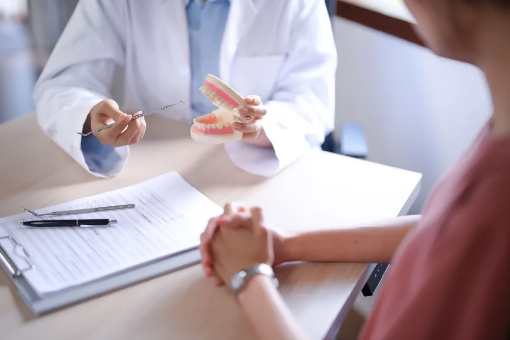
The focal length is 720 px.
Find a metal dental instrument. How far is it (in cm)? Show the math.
Pixel: (81, 210)
Edges: (23, 209), (134, 206)
Size in pixels = √((134 - 23)² + (209 - 206)²) = 111 px
Physical size ≈ 16.1 cm
Depth = focal length · physical size / size in pixels = 720 · 16.1 / 111 = 104.4 cm
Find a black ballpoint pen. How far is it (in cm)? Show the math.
Pixel: (69, 223)
Edges: (19, 223), (116, 222)
Size in pixels = √((116 - 19)² + (223 - 222)²) = 97 px
Physical size ≈ 13.7 cm
Depth = focal length · physical size / size in pixels = 720 · 13.7 / 97 = 101.7 cm
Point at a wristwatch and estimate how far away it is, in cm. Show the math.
Pixel: (248, 274)
Edges: (230, 283), (272, 269)
Size in pixels = √((272 - 230)² + (283 - 269)²) = 44 px
Physical size ≈ 5.7 cm
Depth = focal length · physical size / size in pixels = 720 · 5.7 / 44 = 93.3 cm
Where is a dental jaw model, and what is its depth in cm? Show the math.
Pixel: (219, 115)
Edges: (213, 143), (222, 80)
Size in pixels = √((222 - 213)² + (143 - 80)²) = 64 px
Physical size ≈ 9.7 cm
Depth = focal length · physical size / size in pixels = 720 · 9.7 / 64 = 109.1 cm
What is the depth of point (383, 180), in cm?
114.9
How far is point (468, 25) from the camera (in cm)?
73.1
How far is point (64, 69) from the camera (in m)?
1.348
